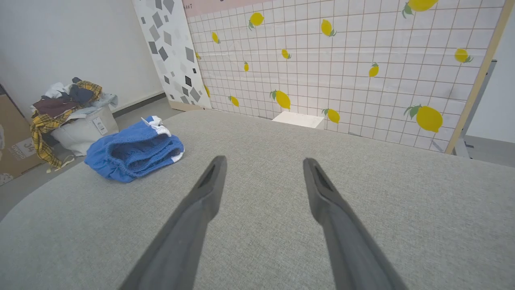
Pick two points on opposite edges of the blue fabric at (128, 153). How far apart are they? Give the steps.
Physical size ≈ 13.8 cm
Opposite edges: (93, 169), (172, 135)
Size in the image = √((172 − 93)² + (169 − 135)²) = 86 px
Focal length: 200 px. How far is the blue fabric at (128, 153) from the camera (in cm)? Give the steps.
Depth = focal length × physical size ÷ size in the image = 200 × 13.8 ÷ 86 = 32.1 cm
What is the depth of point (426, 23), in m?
0.561
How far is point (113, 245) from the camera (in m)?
0.234
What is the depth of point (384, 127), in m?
0.779
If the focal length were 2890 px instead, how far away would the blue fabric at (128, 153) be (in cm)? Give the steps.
Depth = focal length × physical size ÷ size in the image = 2890 × 13.8 ÷ 86 = 463.7 cm
